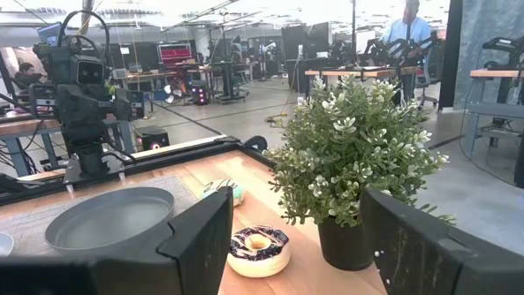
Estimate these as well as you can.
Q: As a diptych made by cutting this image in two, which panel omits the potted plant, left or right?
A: left
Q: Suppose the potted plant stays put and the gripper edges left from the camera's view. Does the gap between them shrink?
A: no
